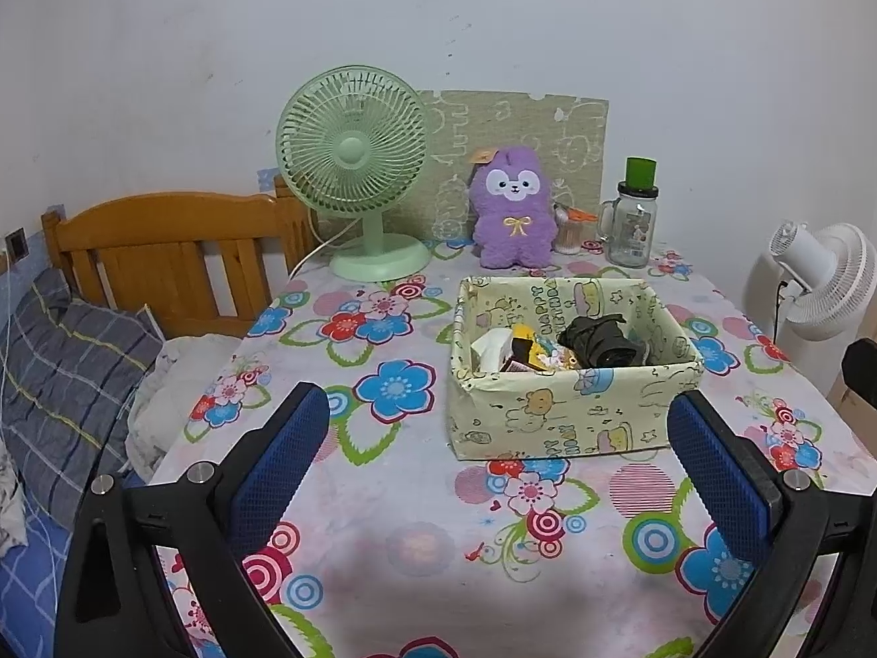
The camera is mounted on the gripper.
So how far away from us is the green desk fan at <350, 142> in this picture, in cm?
Its depth is about 47.6 cm.
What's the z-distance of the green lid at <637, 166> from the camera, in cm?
Close to 62.6 cm.
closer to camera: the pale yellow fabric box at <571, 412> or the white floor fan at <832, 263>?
I'd say the pale yellow fabric box.
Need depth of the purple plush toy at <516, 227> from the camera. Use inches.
It's roughly 25.5 in from the lens.
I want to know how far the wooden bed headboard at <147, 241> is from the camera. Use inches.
The camera is 26.7 in from the wooden bed headboard at <147, 241>.
